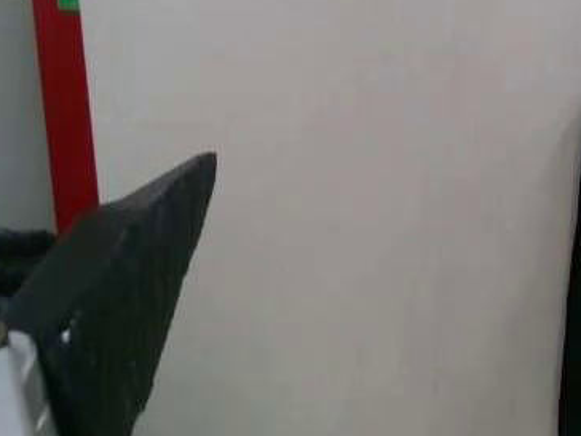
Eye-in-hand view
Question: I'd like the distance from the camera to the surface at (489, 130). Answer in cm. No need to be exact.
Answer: ~42 cm

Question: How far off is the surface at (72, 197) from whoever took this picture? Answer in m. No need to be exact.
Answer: ~0.72 m

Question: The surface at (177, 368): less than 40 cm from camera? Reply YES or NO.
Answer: NO

